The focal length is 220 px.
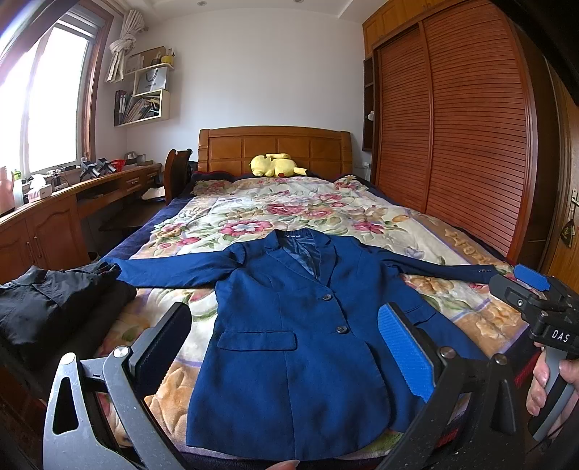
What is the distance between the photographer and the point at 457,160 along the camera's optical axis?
812 mm

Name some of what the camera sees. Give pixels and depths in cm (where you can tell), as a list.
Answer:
- bed [452, 253]: 62.3 cm
- yellow plush toy [274, 165]: 170.1 cm
- blue blazer [289, 343]: 33.0 cm
- louvred wardrobe [470, 126]

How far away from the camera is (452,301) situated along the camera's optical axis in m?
0.426

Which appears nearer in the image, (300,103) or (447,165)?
(447,165)

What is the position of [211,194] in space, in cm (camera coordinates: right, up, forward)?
(-48.6, 32.8, 142.5)

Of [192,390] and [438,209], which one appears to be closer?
[192,390]

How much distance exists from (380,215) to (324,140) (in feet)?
3.943

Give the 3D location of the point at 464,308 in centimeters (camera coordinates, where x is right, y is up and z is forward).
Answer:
(43.7, -15.7, 39.2)

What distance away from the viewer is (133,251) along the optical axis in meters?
0.632

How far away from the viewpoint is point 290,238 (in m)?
0.747

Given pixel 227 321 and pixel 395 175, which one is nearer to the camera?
pixel 227 321

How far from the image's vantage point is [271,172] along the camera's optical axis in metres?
1.697

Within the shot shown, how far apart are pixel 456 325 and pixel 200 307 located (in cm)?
55.2

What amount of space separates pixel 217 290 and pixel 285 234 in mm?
365

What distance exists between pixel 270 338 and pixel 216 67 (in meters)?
2.242

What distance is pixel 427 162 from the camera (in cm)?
105.4

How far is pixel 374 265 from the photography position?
0.556 m

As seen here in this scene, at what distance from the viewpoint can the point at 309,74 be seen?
1.656m
